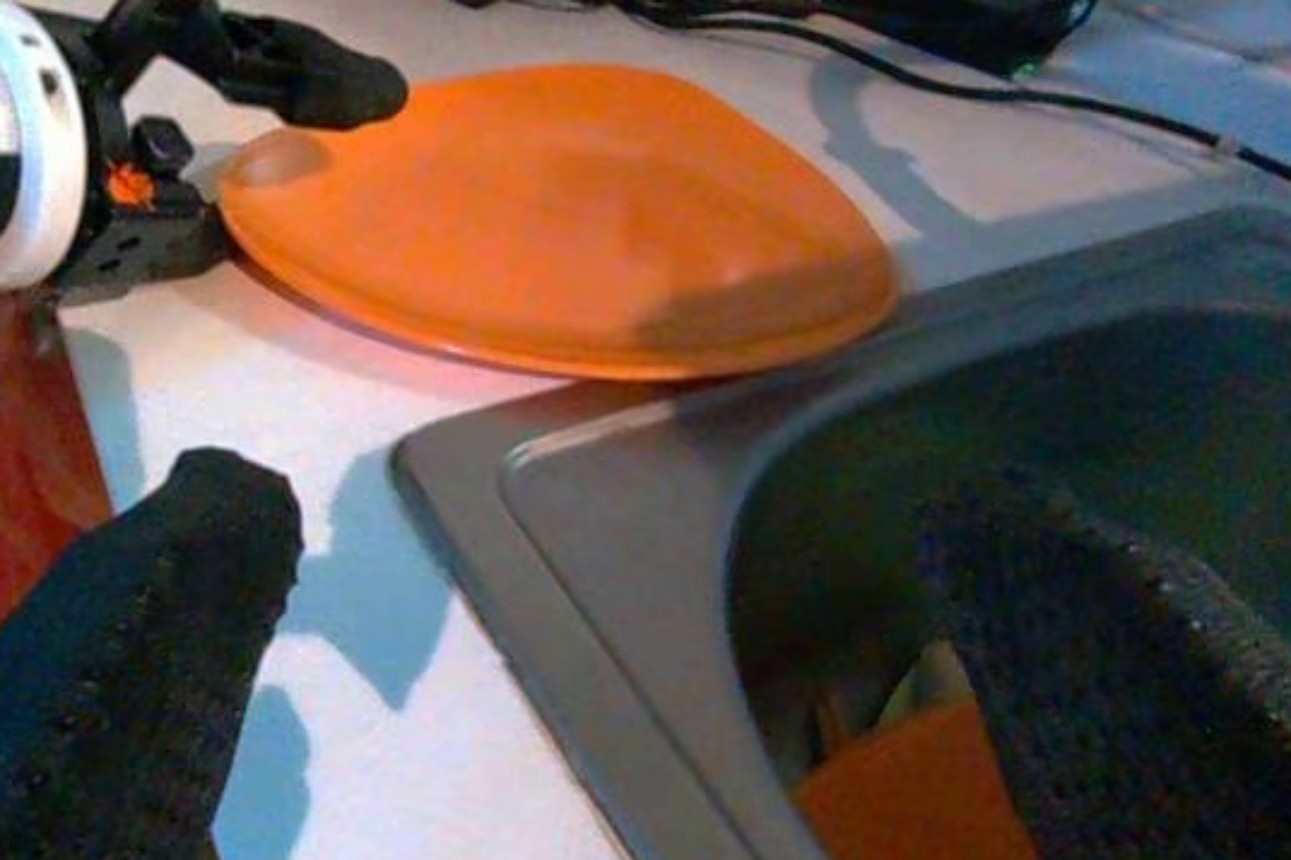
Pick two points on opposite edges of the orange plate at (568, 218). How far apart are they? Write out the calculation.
Actual size ≈ 23.3 cm
Opposite edges: (219, 192), (882, 243)
Apparent size = sqrt((882 - 219)^2 + (243 - 192)^2) = 665 px
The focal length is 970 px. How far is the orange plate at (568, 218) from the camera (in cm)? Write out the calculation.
Depth = focal length * actual size / apparent size = 970 * 23.3 / 665 = 34.0 cm
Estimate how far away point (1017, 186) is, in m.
0.412
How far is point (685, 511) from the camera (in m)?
0.250
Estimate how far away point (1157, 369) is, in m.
0.354
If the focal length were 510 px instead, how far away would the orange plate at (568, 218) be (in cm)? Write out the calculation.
Depth = focal length * actual size / apparent size = 510 * 23.3 / 665 = 17.9 cm
